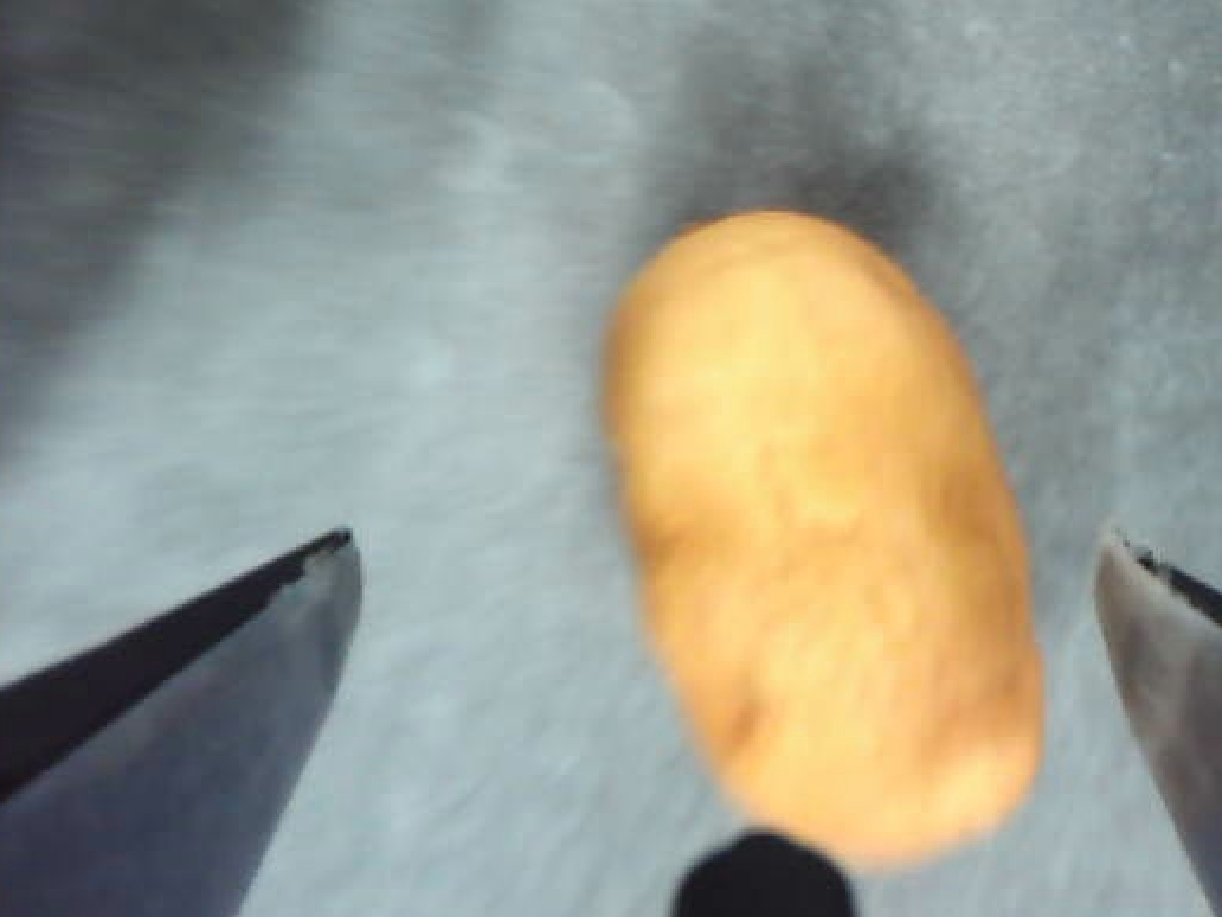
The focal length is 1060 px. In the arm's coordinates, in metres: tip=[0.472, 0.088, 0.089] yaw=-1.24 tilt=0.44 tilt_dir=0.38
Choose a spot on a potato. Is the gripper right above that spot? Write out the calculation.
Potato: at (818, 524)
Spot straight below the gripper: (759, 591)
Offset right in the picture ≈ 0.007 m
Offset up in the picture ≈ 0.008 m
Picture right, in the arm's axes = (cos(yaw), sin(yaw)) = (cos(-1.24), sin(-1.24)) = (0.325, -0.946)
Picture up, in the arm's axes = (-sin(yaw), cos(yaw)) = (0.946, 0.325)
Move = offset right × picture right + offset up × picture up = 0.007 × (0.325, -0.946) + 0.008 × (0.946, 0.325) = (0.010, -0.004) m
Goal = tip + move = (0.472, 0.088) + (0.010, -0.004) = (0.482, 0.084) m
Distance to move = √(0.010² + (-0.004)²) = 0.011 m
Lined up (within 0.02 m)? 0.011 < 0.02, so yes
